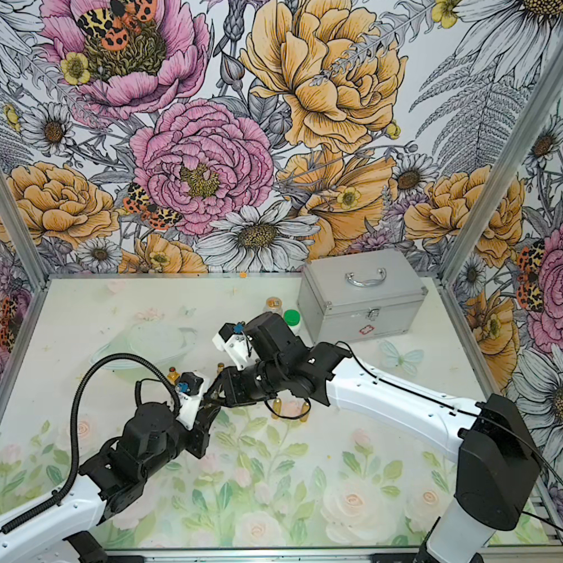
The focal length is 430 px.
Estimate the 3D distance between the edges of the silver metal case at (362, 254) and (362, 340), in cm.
21.3
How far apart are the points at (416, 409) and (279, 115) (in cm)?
69.6
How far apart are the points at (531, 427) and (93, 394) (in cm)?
93.3
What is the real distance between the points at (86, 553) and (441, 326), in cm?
97.8
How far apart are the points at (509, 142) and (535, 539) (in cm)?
82.8
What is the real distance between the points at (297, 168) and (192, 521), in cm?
80.5
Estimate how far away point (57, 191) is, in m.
1.063
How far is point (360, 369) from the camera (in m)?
0.576
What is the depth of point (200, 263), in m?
1.253
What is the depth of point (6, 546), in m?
0.470
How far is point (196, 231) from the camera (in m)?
1.158
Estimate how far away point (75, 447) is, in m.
0.618
